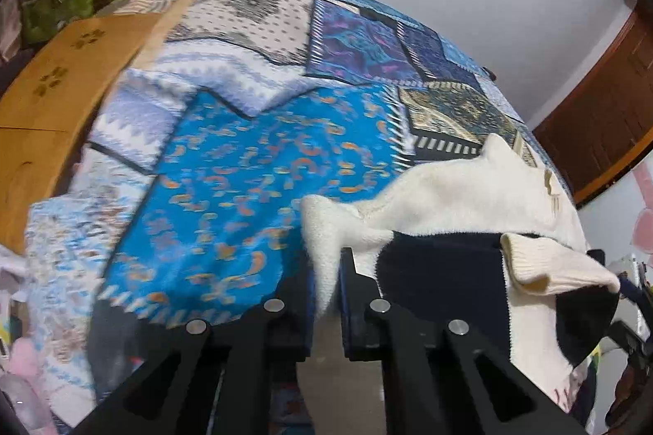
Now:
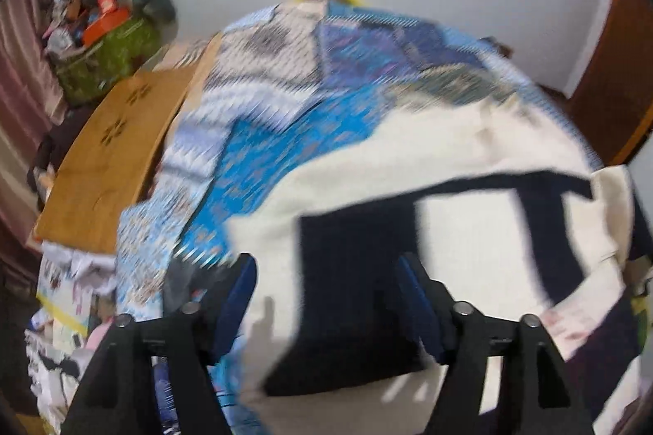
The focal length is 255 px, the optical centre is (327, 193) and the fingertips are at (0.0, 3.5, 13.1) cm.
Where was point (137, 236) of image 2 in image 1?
[48, 252]
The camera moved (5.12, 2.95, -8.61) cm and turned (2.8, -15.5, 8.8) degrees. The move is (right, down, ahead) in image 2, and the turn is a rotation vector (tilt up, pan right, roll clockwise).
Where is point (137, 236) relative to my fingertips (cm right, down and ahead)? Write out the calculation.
Same point in image 1: (48, 252)
Lens distortion: too large to triangulate
Depth: about 22.3 cm
Right of the camera: about -21.3 cm
Down from the camera: about 4.8 cm
From the fingertips = (right, down, depth) - fingertips = (-21.3, 4.8, 22.3) - (0.0, 3.5, 13.1) = (-21.3, 1.3, 9.2) cm
Would closing now pinch that exact spot? no
